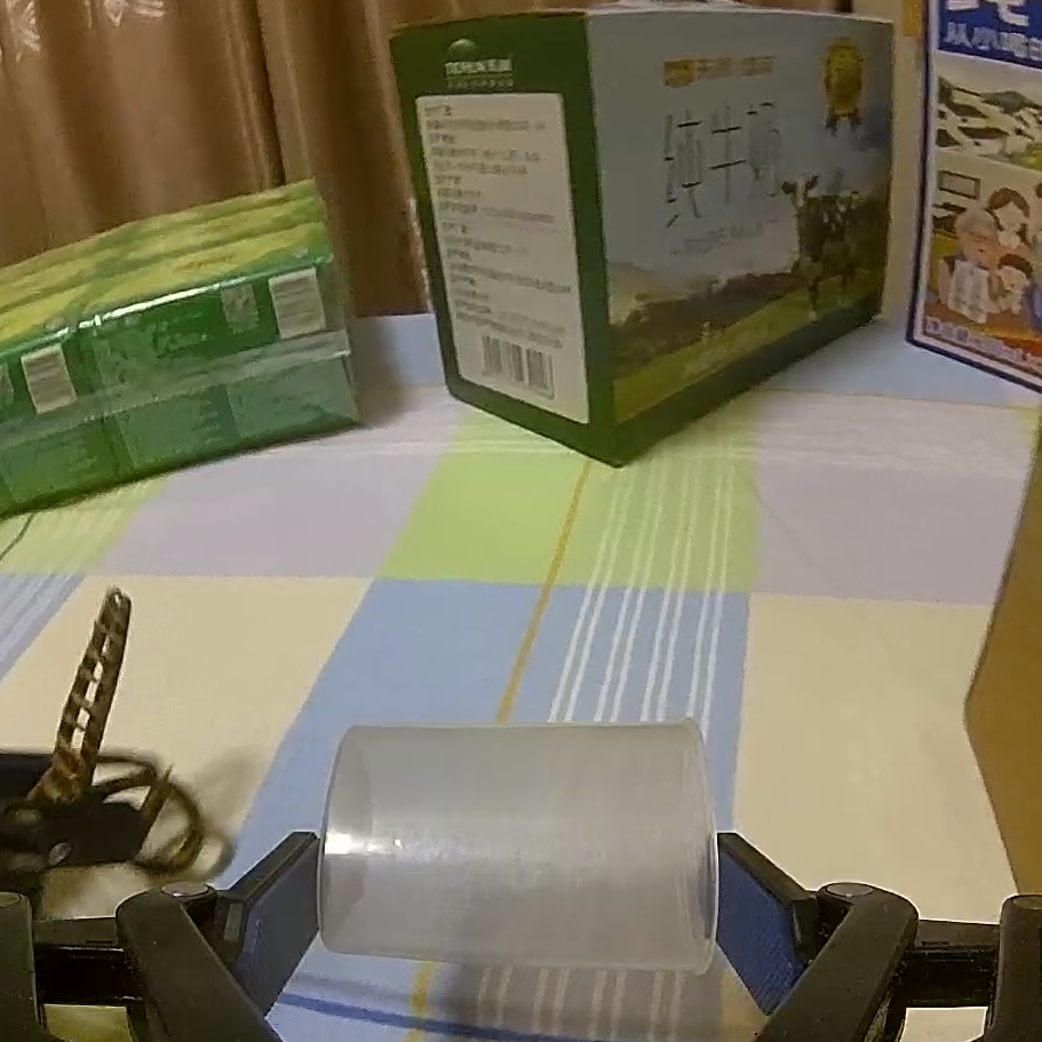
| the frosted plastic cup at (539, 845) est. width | 4.1cm |
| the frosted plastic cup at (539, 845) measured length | 6.3cm |
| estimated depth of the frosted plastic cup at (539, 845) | 13.3cm |
